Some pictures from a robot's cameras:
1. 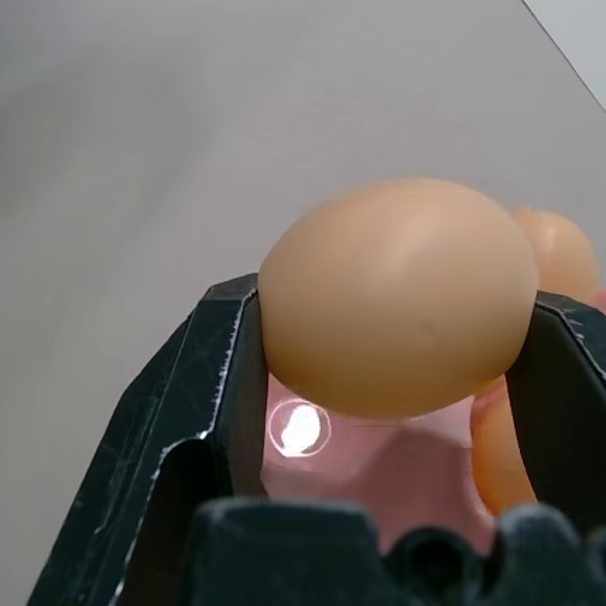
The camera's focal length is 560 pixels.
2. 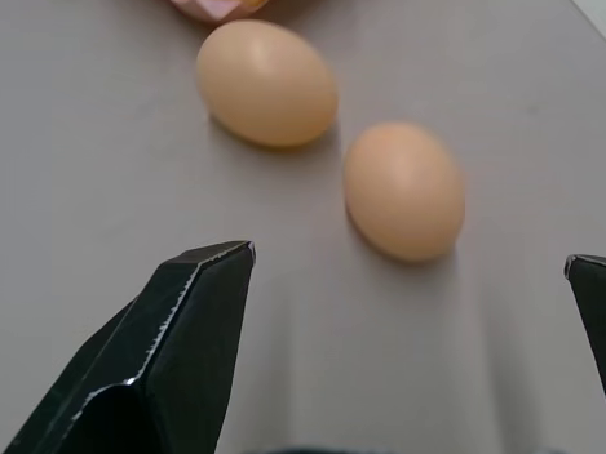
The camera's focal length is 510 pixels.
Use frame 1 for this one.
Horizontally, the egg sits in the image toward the right.
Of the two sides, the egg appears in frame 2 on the right.
